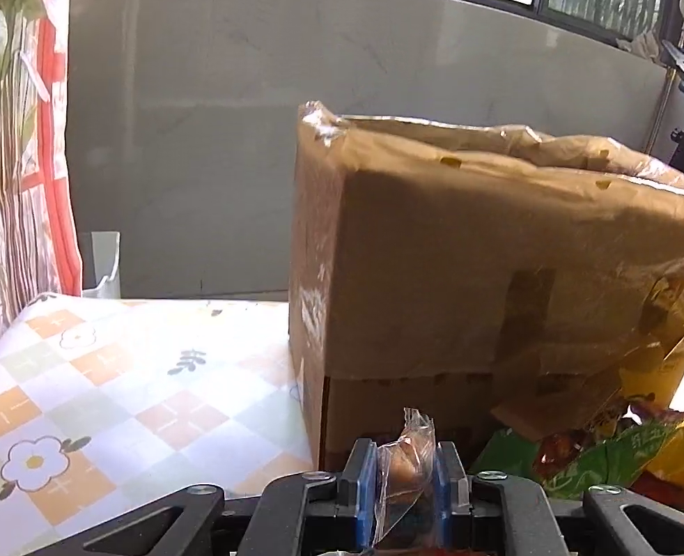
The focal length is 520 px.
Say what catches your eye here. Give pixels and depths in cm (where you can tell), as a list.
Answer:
- small wrapped sweet (405, 463)
- cardboard box (502, 274): 27.4 cm

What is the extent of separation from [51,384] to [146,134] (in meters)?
1.124

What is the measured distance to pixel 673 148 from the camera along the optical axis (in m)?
1.679

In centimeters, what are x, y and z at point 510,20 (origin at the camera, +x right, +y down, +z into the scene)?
(53.0, -86.8, 151.6)

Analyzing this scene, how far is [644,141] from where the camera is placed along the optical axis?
1.851 metres

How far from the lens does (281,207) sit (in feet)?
5.189

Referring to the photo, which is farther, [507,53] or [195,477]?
[507,53]

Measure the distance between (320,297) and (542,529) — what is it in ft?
0.733

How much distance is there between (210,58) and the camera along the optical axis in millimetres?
1325

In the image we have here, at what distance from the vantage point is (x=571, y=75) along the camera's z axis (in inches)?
65.33

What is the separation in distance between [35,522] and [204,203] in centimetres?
130.5

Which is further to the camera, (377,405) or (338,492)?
(377,405)

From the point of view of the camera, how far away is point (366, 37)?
1423mm

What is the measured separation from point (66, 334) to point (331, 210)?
358 millimetres

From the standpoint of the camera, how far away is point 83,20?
1.167 metres

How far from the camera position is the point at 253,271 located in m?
1.645

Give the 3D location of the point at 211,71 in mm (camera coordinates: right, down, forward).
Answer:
(-371, -575, 1342)

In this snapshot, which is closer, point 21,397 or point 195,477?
point 195,477
